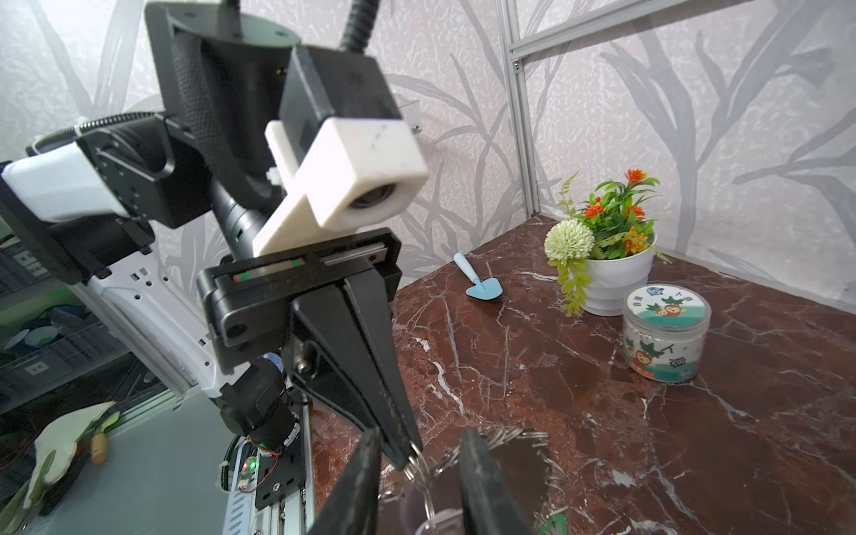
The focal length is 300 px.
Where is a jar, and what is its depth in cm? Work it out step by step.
Pixel: (667, 313)
Endpoints: (650, 378), (673, 285)
Span in the image = sqrt((673 - 650)**2 + (378 - 285)**2) = 96 px
True span ~ 11.6 cm
Depth = focal length * true span / span in the image = 300 * 11.6 / 96 = 36.2 cm
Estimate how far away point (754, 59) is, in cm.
40.0
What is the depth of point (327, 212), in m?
0.094
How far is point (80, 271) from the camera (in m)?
0.329
